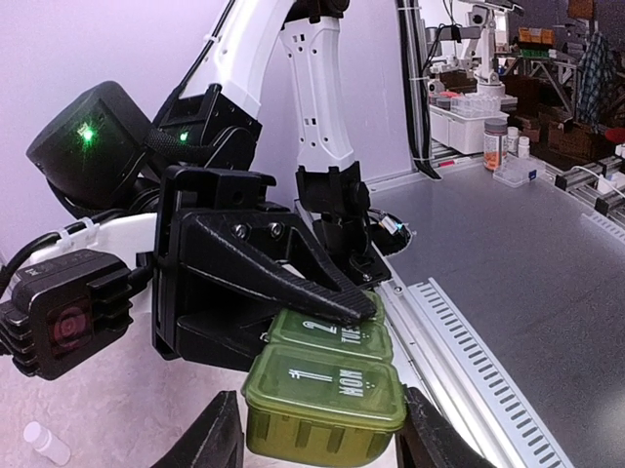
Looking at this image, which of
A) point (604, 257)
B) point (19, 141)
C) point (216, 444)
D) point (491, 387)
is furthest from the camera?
point (19, 141)

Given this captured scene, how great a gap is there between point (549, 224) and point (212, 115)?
542 mm

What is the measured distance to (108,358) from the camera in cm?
41.5

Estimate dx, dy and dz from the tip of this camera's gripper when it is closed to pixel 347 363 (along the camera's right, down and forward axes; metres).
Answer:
(0.009, -0.013, 0.002)

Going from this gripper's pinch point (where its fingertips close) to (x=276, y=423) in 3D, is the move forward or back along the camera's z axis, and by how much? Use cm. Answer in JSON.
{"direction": "back", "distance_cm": 1.9}

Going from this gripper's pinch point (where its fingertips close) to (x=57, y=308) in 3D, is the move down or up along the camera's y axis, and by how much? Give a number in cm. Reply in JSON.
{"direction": "up", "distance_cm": 2.6}

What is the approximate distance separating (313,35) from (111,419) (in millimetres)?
514

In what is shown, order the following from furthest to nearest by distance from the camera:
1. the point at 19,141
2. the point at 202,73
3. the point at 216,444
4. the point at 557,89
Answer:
the point at 557,89, the point at 19,141, the point at 202,73, the point at 216,444

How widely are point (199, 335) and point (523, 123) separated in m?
3.791

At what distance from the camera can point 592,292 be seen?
1.150 ft

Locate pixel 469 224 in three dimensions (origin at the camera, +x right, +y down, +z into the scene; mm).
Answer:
(259, -17, 535)

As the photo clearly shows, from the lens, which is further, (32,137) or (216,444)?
(32,137)

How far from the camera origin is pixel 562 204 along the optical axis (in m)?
0.530

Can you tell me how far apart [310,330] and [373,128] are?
0.634 metres

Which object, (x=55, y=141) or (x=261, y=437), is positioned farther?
(x=55, y=141)

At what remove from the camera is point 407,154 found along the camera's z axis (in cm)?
72.2

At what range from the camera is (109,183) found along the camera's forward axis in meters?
0.178

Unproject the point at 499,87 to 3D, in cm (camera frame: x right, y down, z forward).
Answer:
(68.6, -54.5, 106.7)

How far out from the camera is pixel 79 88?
49.1cm

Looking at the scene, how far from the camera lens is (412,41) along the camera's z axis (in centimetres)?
57.9

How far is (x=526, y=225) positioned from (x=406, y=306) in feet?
0.906

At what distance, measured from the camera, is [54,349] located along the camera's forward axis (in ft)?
0.297

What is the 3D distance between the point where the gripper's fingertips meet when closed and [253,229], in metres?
0.078

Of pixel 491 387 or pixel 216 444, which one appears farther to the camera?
pixel 491 387

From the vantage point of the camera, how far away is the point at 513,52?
3136 mm

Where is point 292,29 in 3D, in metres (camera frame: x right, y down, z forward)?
(-0.025, -0.242, 0.357)

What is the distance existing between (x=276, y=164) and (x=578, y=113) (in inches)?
122.78
